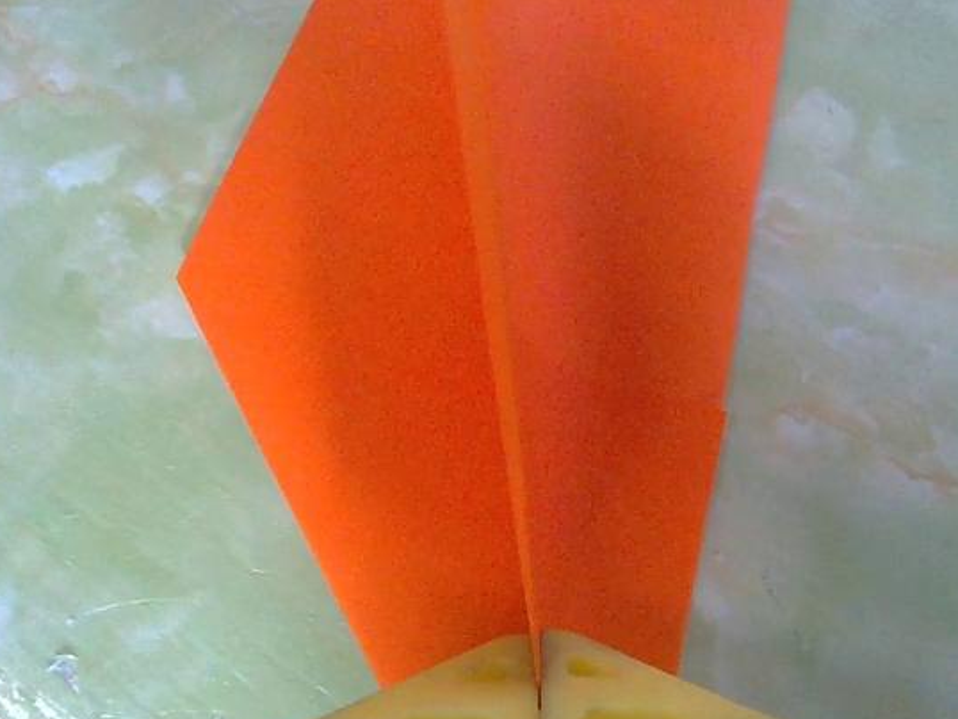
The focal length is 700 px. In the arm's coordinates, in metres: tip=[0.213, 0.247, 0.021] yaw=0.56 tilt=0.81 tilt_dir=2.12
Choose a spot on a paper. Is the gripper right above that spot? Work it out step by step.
Paper: pixel (520, 308)
Spot straight below the gripper: (537, 669)
Error right in the image ≈ -0.001 m
Error up in the image ≈ 0.059 m
Image right, in the arm's axes = (cos(yaw), sin(yaw)) = (cos(0.56), sin(0.56)) = (0.847, 0.531)
Image up, in the arm's axes = (-sin(yaw), cos(yaw)) = (-0.531, 0.847)
Move = error right * image right + error up * image up = -0.001 * (0.847, 0.531) + 0.059 * (-0.531, 0.847) = (-0.032, 0.049) m
Goal = tip + move = (0.213, 0.247) + (-0.032, 0.049) = (0.181, 0.296) m
Length of the move = sqrt((-0.032)^2 + 0.049^2) = 0.059 m
Lined up (within 0.02 m)? 0.059 >= 0.02, so no
